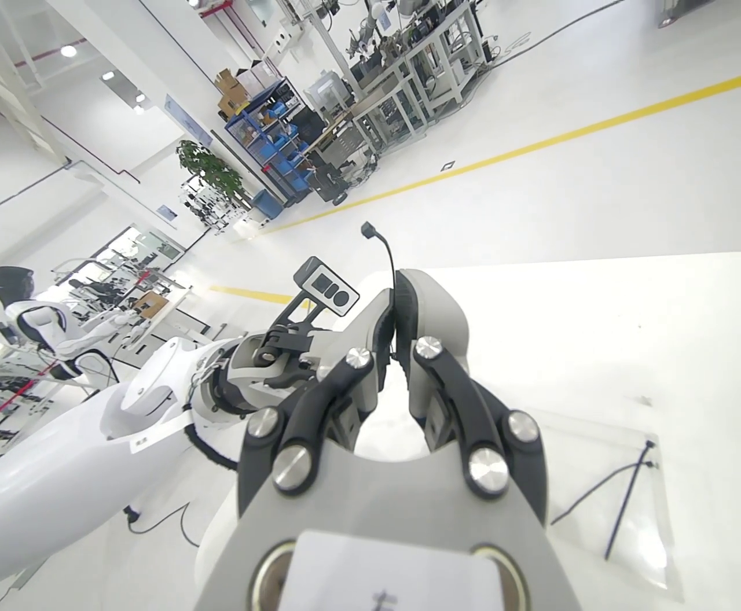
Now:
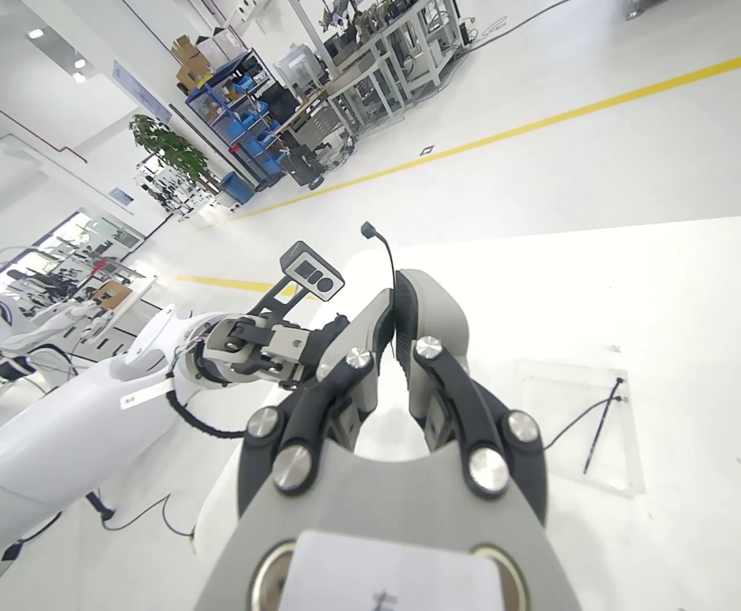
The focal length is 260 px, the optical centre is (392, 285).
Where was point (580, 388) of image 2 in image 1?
[604, 446]
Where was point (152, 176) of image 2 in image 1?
[194, 194]
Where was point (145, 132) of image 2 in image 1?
[188, 156]
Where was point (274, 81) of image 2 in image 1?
[304, 105]
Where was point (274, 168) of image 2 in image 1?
[301, 185]
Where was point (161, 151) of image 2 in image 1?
[202, 172]
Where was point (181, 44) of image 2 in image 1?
[223, 76]
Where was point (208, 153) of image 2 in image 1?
[242, 173]
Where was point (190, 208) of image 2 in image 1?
[225, 223]
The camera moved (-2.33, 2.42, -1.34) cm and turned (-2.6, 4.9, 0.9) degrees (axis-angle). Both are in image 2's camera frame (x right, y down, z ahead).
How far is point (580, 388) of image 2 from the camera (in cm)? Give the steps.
Same point in image 1: (604, 446)
Lens distortion: small
With the camera's turn undone = (604, 446) rotated by (2.6, -4.9, -0.9) degrees = (567, 418)
Disparity in y = 418 - 388 = 30 px
Pixels from centre = 418 - 285 = 133 px
Depth = (focal length * move down - pixels from centre * move ahead) / disparity = (260 * 2.42 - 133 * (-1.34)) / 30 = (629.2 - (-178.22)) / 30 = 807.42 / 30 = 26.9 cm
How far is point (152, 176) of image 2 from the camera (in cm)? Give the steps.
Same point in image 1: (194, 194)
Lens distortion: small
With the camera's turn undone = (194, 194) rotated by (2.6, -4.9, -0.9) degrees = (151, 177)
Disparity in x = 151 - 152 = -1 px, too small to triangulate
Depth ~ 529.7 cm
